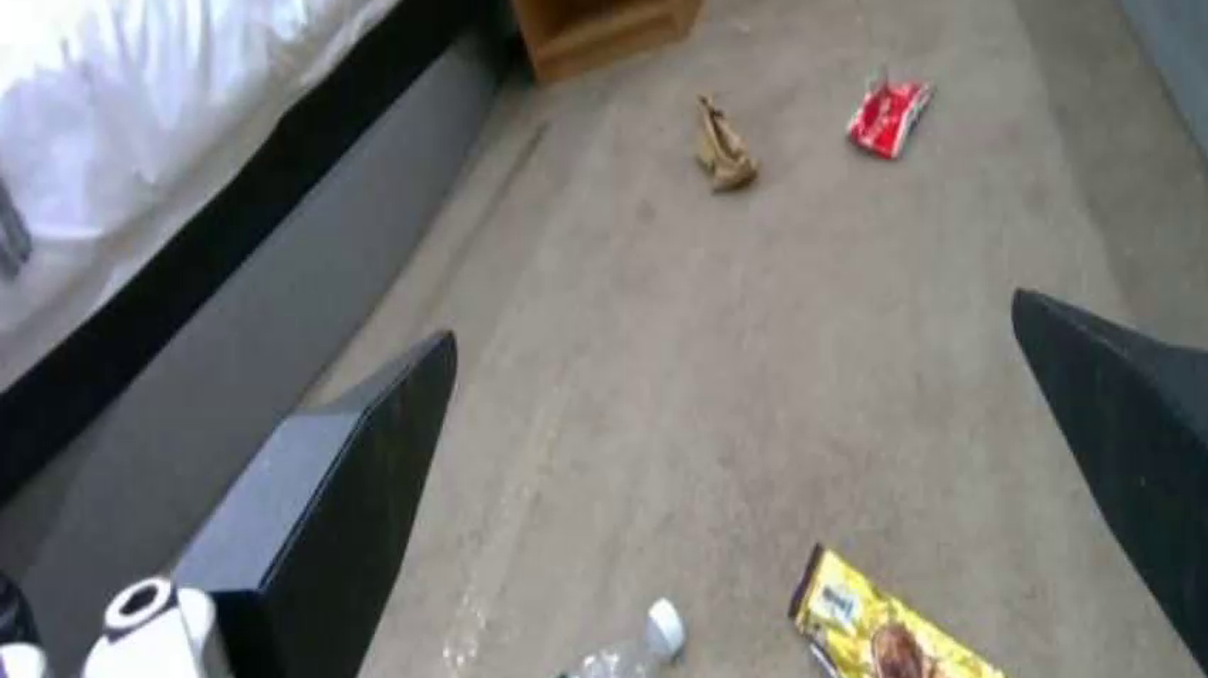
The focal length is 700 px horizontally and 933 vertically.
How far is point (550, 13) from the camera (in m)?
1.827
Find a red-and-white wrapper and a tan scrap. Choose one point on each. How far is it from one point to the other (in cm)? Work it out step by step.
Red-and-white wrapper: pixel (889, 117), depth ≈ 101.0 cm
Tan scrap: pixel (723, 148), depth ≈ 109.8 cm
Gap in the image plane ≈ 23.6 cm
Depth gap = 109.8 − 101.0 = 8.8 cm
Straight-line distance = √(gap in the image plane² + depth gap²) = √(23.6² + 8.8²) = 25.2 cm
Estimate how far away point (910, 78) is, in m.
1.113
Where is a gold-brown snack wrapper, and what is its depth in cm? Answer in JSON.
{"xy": [923, 677], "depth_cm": 47.8}
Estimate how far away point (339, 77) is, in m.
1.288
